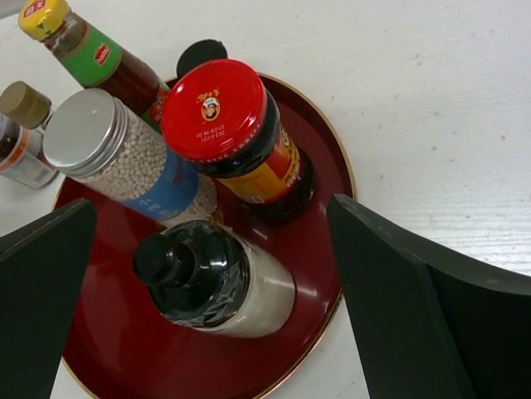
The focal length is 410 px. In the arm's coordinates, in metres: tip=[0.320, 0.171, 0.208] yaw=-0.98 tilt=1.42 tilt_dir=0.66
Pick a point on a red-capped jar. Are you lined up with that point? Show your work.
Red-capped jar: at (220, 123)
Going straight down, the gripper lands at: (328, 295)
Gap right in the picture ≈ -0.018 m
Gap up in the picture ≈ 0.071 m
Picture right, in the arm's axes = (cos(yaw), sin(yaw)) = (cos(-0.98), sin(-0.98)) = (0.557, -0.830)
Picture up, in the arm's axes = (-sin(yaw), cos(yaw)) = (0.830, 0.557)
Move = gap right × picture right + gap up × picture up = -0.018 × (0.557, -0.830) + 0.071 × (0.830, 0.557) = (0.049, 0.054) m
Target = tip + move = (0.320, 0.171) + (0.049, 0.054) = (0.369, 0.225) m
Distance to move = √(0.049² + 0.054²) = 0.073 m
Lined up (within 0.02 m)? 0.073 ≥ 0.02, so no
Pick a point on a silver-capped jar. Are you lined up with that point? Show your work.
Silver-capped jar: at (99, 143)
Going straight down, the gripper lands at: (328, 295)
Gap right in the picture ≈ -0.090 m
Gap up in the picture ≈ 0.069 m
Picture right, in the arm's axes = (cos(yaw), sin(yaw)) = (cos(-0.98), sin(-0.98)) = (0.557, -0.830)
Picture up, in the arm's axes = (-sin(yaw), cos(yaw)) = (0.830, 0.557)
Move = gap right × picture right + gap up × picture up = -0.090 × (0.557, -0.830) + 0.069 × (0.830, 0.557) = (0.007, 0.113) m
Target = tip + move = (0.320, 0.171) + (0.007, 0.113) = (0.327, 0.284) m
Distance to move = √(0.007² + 0.113²) = 0.113 m
Lined up (within 0.02 m)? 0.113 ≥ 0.02, so no
